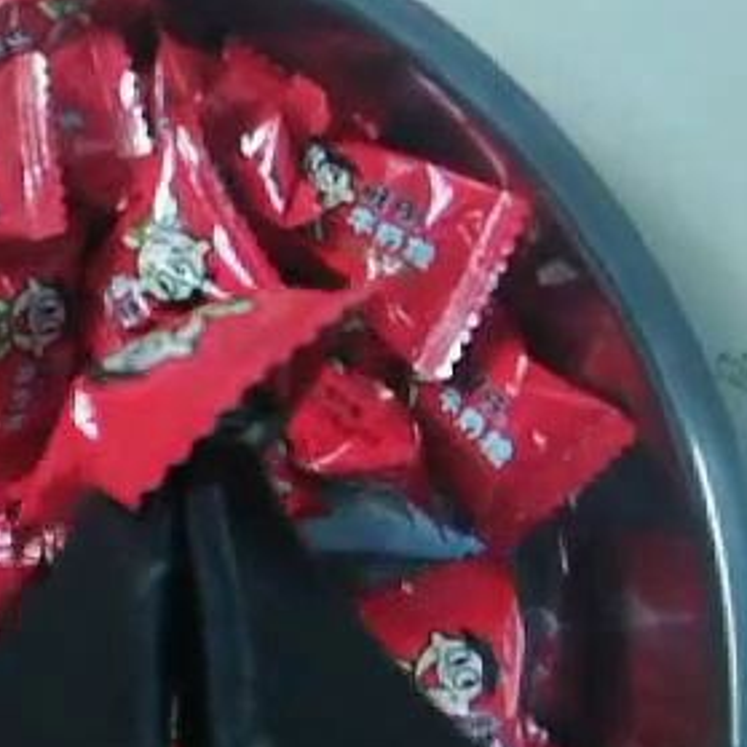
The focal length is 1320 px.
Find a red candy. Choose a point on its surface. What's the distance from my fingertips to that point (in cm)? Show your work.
Where the fingertips would meet: at (181, 540), depth ≈ 12.0 cm
Red candy: at (518, 435), depth ≈ 20.1 cm
Forward = object depth − fingertip depth = 20.1 − 12.0 = 8.1 cm
Right of the fingertips ≈ 5.1 cm
Down from the fingertips ≈ 0.5 cm
Distance = √(forward² + right² + down²) = √(8.1² + 5.1² + 0.5²) = 9.6 cm
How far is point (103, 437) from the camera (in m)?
0.107
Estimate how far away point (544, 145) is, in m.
0.193
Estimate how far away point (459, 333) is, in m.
0.199
